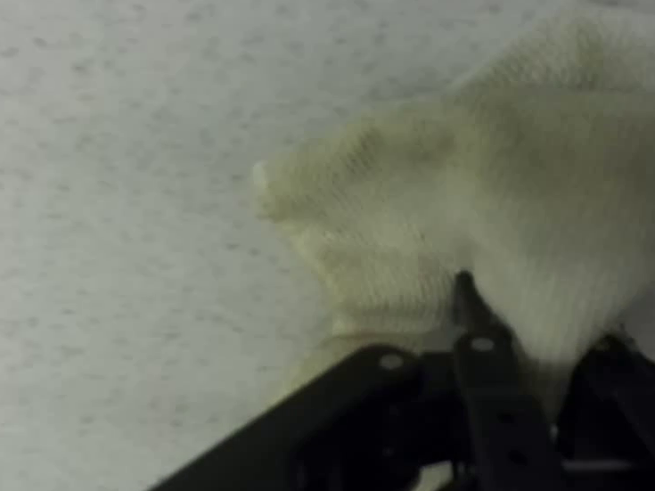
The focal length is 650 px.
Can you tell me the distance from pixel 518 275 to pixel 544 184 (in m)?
0.021

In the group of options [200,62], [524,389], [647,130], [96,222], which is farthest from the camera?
[96,222]

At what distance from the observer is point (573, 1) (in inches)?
5.88

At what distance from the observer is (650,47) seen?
0.147 meters

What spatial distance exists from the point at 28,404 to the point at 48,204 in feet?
0.233

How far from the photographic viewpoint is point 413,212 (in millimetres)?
156

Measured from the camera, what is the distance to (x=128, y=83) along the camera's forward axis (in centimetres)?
16.1

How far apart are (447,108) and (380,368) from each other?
65mm

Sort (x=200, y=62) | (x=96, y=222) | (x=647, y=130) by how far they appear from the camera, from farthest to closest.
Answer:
(x=96, y=222) > (x=200, y=62) > (x=647, y=130)

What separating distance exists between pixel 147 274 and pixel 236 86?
61mm

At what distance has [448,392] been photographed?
12.1cm

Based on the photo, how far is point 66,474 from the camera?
226mm

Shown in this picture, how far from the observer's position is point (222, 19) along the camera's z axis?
153 mm

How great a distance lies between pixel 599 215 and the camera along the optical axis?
0.133 meters

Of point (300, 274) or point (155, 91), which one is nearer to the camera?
point (155, 91)

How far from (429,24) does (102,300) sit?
118 millimetres

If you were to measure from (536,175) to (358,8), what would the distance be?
0.057m

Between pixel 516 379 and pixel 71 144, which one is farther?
pixel 71 144

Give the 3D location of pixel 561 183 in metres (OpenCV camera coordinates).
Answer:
(0.050, -0.013, 0.136)

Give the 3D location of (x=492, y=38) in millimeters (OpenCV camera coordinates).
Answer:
(40, -50, 154)

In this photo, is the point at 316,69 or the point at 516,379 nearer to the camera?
the point at 516,379

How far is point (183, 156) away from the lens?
6.68 inches

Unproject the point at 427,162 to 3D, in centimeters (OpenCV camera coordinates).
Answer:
(2.3, -1.9, 15.0)
